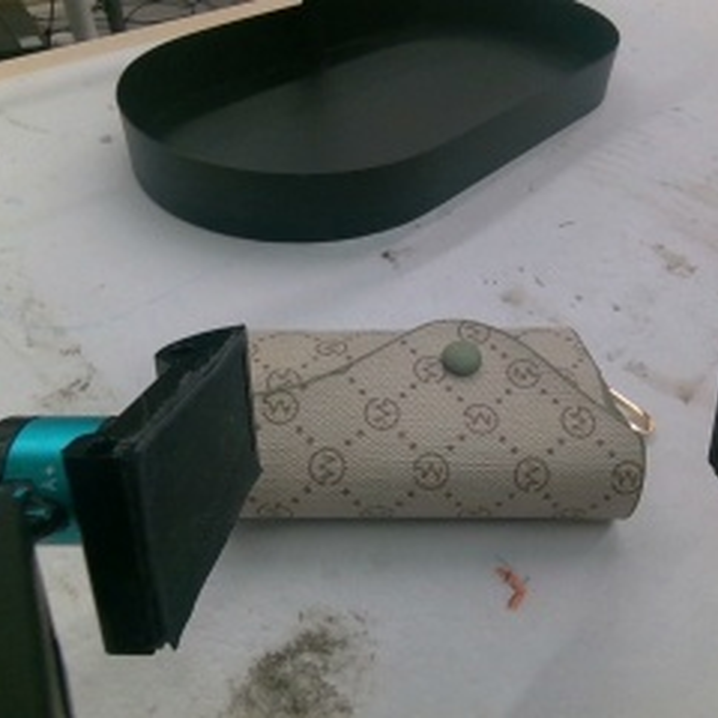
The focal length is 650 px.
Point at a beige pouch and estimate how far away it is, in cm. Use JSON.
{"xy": [399, 435], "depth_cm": 15.6}
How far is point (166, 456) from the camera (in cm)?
7.3
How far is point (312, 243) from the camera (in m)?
0.256
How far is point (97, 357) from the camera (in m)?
0.203
